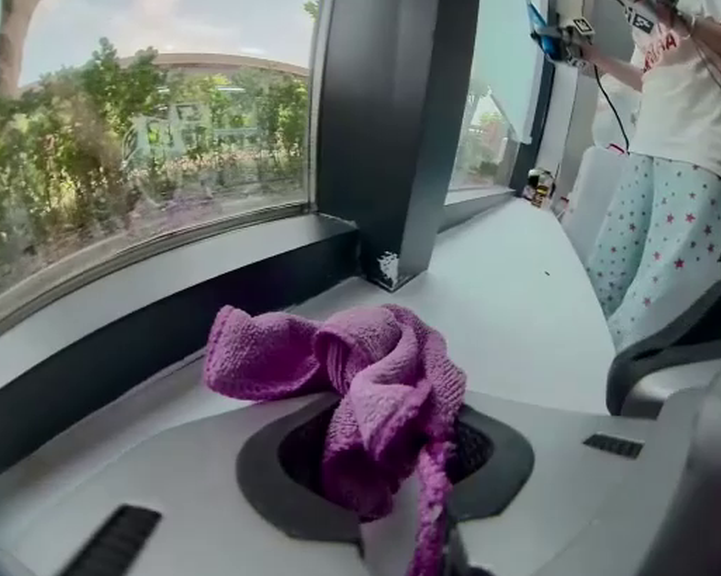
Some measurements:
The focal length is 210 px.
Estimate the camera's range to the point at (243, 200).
179 mm
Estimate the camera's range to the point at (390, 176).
146 mm
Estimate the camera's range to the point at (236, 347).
78 mm
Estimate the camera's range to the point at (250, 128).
151 mm
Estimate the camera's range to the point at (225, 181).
161 mm
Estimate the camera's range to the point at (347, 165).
169 mm
